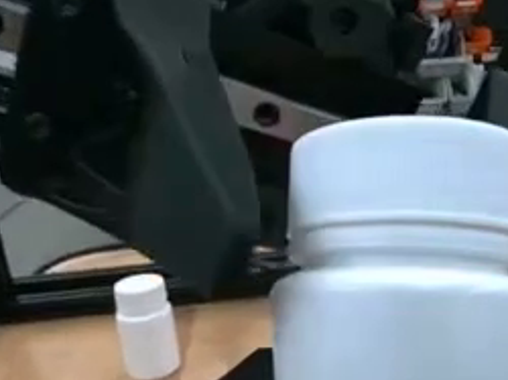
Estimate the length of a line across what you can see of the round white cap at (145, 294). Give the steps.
Actual size ≈ 3.4 cm
Opposite edges: (117, 299), (165, 292)
Apparent size = √((165 − 117)² + (299 − 292)²) = 49 px
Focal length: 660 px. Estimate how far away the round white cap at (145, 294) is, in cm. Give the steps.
Distance from the camera = focal length × actual size / apparent size = 660 × 3.4 / 49 = 45.8 cm
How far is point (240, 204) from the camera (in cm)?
8.7
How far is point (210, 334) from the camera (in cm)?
55.2
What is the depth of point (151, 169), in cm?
10.1
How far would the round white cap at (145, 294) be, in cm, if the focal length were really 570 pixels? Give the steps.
Distance from the camera = focal length × actual size / apparent size = 570 × 3.4 / 49 = 39.6 cm
